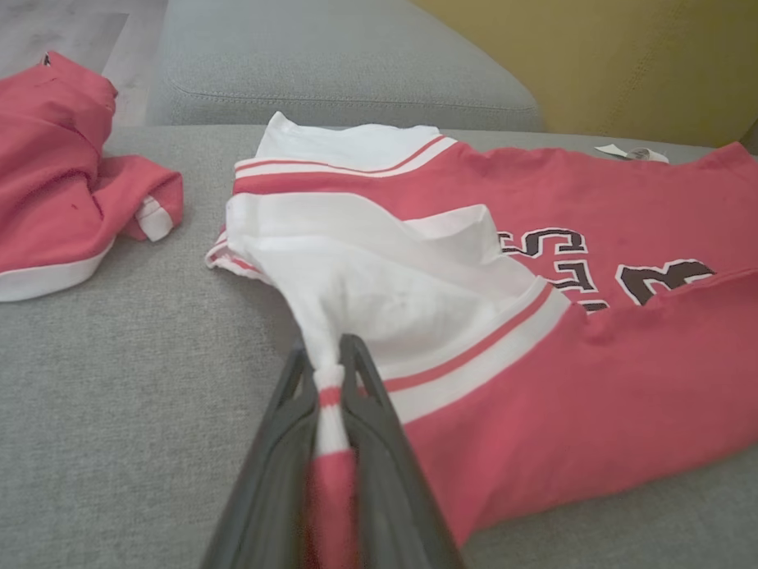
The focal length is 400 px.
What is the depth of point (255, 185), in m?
0.23
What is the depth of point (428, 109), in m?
0.53
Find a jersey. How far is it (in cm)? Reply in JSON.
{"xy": [595, 304], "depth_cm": 20.2}
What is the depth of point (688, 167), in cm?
33.5
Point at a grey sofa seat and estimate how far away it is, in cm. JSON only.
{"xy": [344, 61], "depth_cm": 52.3}
